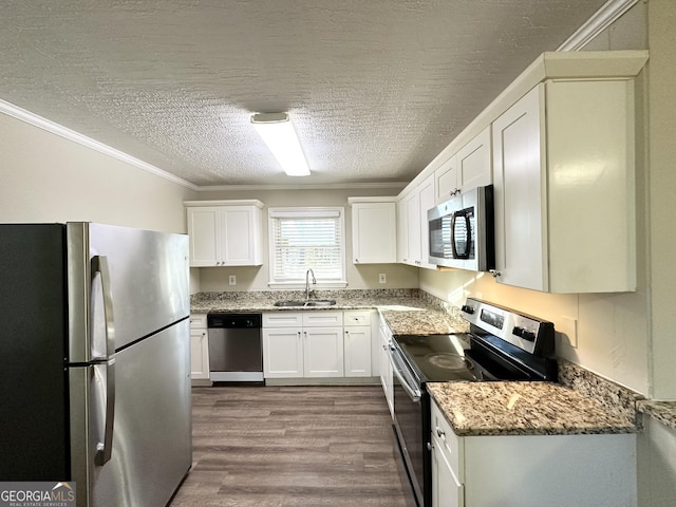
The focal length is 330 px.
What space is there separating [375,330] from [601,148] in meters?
2.81

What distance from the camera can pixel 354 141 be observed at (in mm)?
2594

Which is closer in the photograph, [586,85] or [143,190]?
[586,85]

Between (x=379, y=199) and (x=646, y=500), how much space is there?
3246 mm

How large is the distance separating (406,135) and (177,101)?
62.2 inches

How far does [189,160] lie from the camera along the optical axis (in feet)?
10.0

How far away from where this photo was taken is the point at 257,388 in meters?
3.67

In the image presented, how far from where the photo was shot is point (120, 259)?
1532 millimetres

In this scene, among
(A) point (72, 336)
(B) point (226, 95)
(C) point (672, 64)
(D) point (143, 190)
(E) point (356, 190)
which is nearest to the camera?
(C) point (672, 64)

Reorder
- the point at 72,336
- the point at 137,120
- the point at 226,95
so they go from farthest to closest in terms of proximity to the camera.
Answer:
the point at 137,120 → the point at 226,95 → the point at 72,336

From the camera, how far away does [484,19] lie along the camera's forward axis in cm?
125

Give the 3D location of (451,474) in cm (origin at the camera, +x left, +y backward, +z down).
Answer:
(-44, -127, 86)

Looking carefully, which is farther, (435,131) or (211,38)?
(435,131)

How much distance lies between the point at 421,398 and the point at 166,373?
1.44 meters

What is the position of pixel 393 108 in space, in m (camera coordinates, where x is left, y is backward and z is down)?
(-0.34, -2.02, -0.89)

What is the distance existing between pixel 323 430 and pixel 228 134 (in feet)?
8.15

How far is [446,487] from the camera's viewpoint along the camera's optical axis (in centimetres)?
134

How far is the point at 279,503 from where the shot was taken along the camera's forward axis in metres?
1.99

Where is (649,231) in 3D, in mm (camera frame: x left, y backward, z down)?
(-1053, -1110, -73)

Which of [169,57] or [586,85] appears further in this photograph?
[169,57]

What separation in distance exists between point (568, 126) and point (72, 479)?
234cm

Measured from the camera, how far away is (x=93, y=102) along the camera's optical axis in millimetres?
1875

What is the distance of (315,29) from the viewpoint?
1.28 metres
